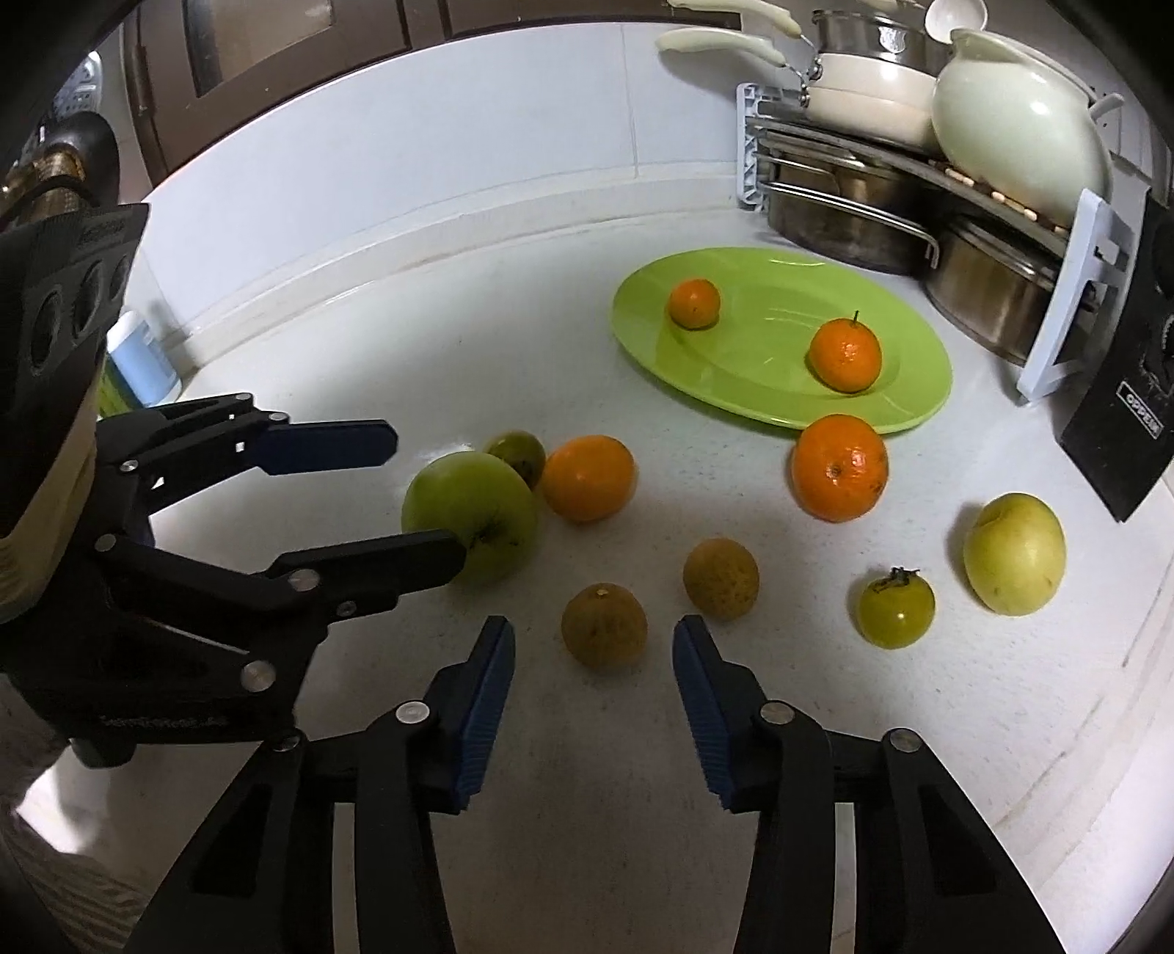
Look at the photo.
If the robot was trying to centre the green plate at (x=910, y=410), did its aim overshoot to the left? Yes.
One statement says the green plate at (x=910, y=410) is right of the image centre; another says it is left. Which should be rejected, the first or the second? The second.
